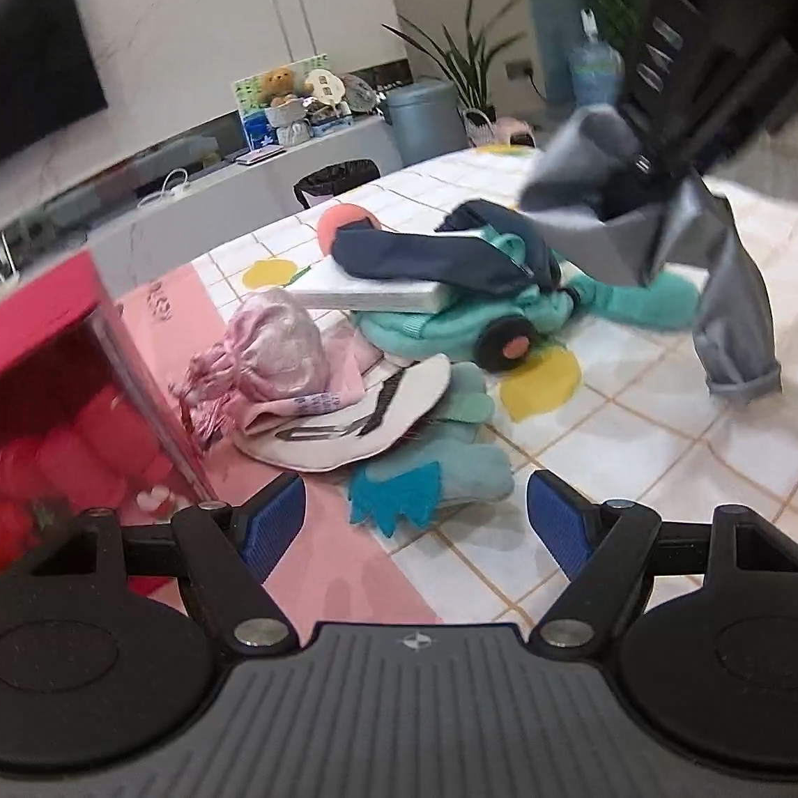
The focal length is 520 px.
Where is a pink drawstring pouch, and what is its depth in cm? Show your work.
Location: (272, 368)
Opposite edges: (252, 292), (289, 416)
Size in pixels = sqrt((289 - 252)^2 + (416 - 292)^2) = 129 px
True size: about 6.5 cm
Depth = focal length * true size / size in pixels = 520 * 6.5 / 129 = 26.2 cm
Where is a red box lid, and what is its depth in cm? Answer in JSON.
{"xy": [58, 299], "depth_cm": 16.7}
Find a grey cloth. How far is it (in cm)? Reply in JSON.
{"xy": [573, 195], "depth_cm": 18.0}
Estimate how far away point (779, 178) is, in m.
1.427
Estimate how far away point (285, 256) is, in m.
0.458
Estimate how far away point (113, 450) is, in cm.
17.1
